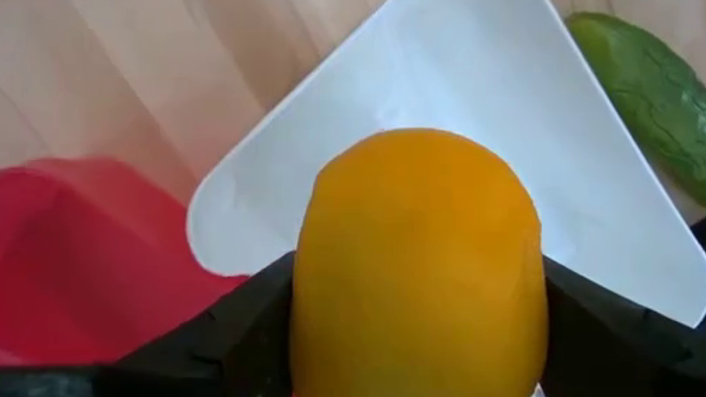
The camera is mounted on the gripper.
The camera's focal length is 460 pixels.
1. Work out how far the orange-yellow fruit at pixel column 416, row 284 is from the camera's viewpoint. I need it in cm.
About 7.7 centimetres.
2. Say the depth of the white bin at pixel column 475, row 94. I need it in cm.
The white bin at pixel column 475, row 94 sits about 23.0 centimetres away.
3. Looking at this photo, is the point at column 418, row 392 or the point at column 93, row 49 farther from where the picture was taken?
The farther one is the point at column 93, row 49.
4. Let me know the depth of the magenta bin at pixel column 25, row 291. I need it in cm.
Around 21.6 centimetres.
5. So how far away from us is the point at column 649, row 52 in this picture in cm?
Somewhere near 20.9 centimetres.
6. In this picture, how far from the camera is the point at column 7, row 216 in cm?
I'd say 19.3 centimetres.
